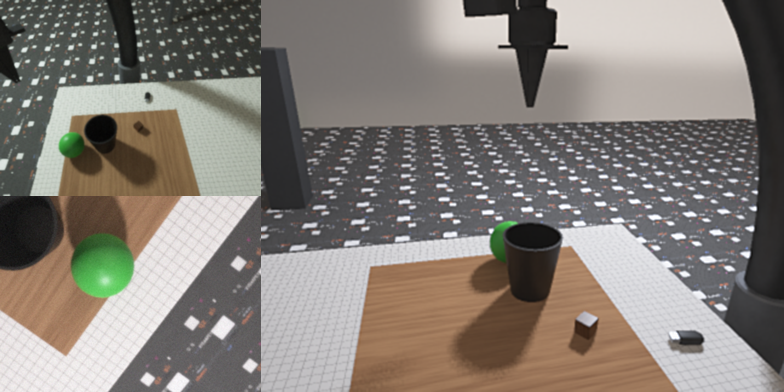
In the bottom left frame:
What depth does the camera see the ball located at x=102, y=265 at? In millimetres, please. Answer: 293 millimetres
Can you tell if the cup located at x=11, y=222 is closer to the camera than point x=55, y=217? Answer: no
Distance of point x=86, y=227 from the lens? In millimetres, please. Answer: 353 millimetres
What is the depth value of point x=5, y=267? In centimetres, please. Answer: 27.0 centimetres
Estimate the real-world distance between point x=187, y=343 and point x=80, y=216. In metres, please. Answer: 0.869 metres
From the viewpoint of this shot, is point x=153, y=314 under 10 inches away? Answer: no
